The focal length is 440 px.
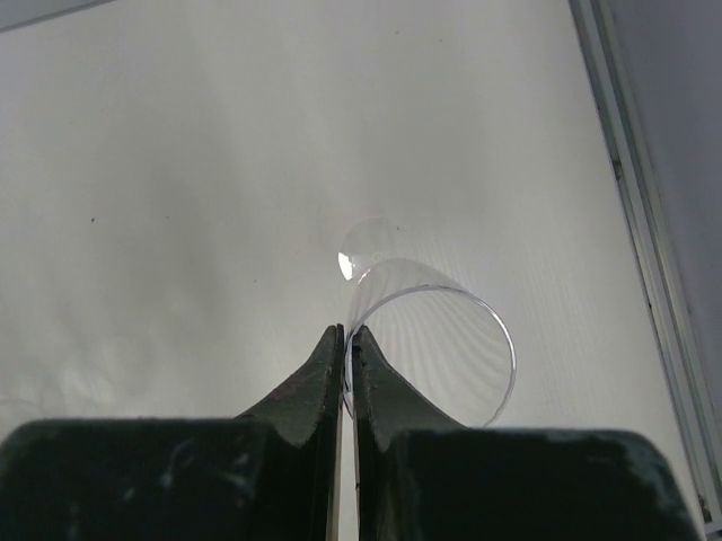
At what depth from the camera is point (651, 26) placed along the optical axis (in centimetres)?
36.4

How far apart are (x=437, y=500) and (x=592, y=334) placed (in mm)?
418

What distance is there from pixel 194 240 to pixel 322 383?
31.2cm

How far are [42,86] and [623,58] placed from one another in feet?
1.618

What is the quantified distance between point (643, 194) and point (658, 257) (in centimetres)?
5.9

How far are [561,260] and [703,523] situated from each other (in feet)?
0.950

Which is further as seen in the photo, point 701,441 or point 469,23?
point 701,441

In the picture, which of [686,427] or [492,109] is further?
[686,427]

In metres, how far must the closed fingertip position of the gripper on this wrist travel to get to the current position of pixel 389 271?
0.231

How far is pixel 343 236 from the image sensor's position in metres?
0.377

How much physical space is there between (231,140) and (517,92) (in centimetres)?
24.6

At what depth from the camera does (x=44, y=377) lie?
37.2 centimetres

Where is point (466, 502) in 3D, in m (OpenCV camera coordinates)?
(0.007, 0.016, 0.030)

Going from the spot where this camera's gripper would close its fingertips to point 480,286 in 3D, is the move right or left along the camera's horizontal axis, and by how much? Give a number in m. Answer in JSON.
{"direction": "right", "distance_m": 0.108}

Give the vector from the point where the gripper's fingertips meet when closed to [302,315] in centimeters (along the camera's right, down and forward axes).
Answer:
(-4.6, 1.5, 23.1)

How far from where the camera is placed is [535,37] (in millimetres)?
374

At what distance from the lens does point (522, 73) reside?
0.376m

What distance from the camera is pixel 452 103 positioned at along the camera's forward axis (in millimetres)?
375

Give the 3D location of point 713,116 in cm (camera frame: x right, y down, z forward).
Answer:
(26.9, -12.0, 33.3)

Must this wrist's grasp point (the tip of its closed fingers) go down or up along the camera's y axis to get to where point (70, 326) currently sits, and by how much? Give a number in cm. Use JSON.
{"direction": "down", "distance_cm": 2.4}

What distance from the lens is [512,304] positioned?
0.388 metres

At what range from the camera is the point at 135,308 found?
0.373 metres

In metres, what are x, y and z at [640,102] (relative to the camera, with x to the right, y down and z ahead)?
(0.246, -0.152, 0.385)

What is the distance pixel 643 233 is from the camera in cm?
39.4
